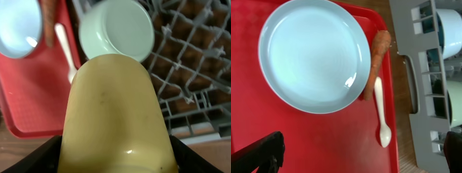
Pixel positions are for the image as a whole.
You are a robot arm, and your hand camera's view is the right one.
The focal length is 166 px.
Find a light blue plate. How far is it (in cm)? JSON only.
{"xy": [312, 53], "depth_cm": 27.2}
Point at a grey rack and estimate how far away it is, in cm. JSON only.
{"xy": [406, 30], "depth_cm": 37.6}
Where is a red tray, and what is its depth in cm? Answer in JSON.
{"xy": [232, 91], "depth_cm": 21.2}
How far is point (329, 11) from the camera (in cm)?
28.5
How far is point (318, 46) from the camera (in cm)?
27.9
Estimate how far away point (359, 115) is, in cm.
33.1
